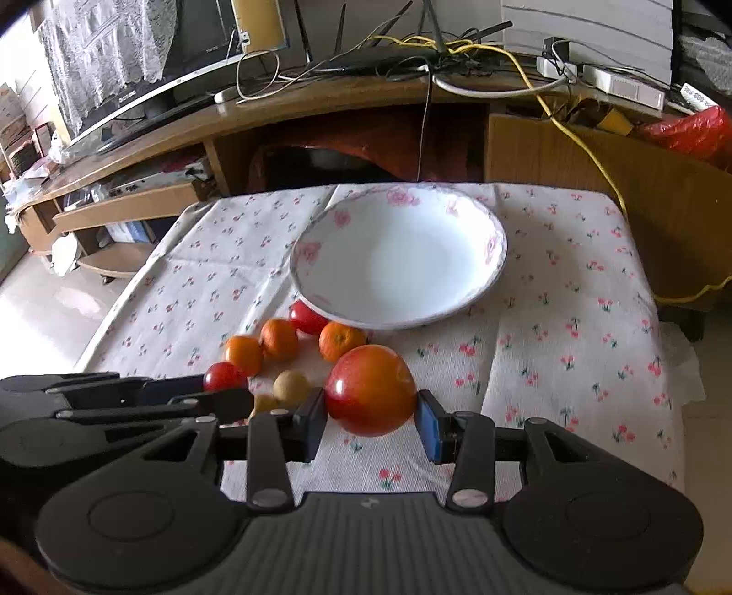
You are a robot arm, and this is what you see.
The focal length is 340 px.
Verify: the spot at pixel x=495, y=235 has smaller depth from the camera than the spot at pixel x=535, y=425.
no
Which object, the spot at pixel x=646, y=370 or the spot at pixel x=258, y=565, has more distance to the camera?
spot at pixel x=646, y=370
camera distance: the spot at pixel x=152, y=175 less than the spot at pixel x=338, y=224?
no
What depth would a depth sensor at the camera report for the spot at pixel x=583, y=494 in millimetres? Leave out the unit.
51
Please estimate how far the spot at pixel x=646, y=370 lies from the spot at pixel x=258, y=565. Give it in millimetres. Leave out the unit.
267
